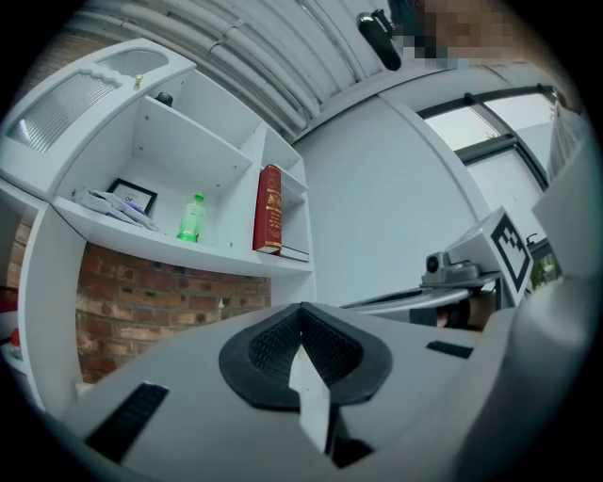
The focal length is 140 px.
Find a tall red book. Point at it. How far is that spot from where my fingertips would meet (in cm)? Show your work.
Where the fingertips would meet: pixel (308, 300), depth ≈ 11.0 cm
Tall red book: pixel (270, 210), depth ≈ 36.0 cm
Ahead = object depth − fingertip depth = 36.0 − 11.0 = 25.0 cm
Right of the fingertips ≈ -8.0 cm
Down from the fingertips ≈ -11.7 cm
Distance = √(ahead² + right² + down²) = √(25.0² + (-8.0)² + (-11.7)²) = 28.7 cm
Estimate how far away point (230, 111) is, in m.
0.472
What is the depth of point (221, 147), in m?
0.355
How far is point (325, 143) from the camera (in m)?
1.174
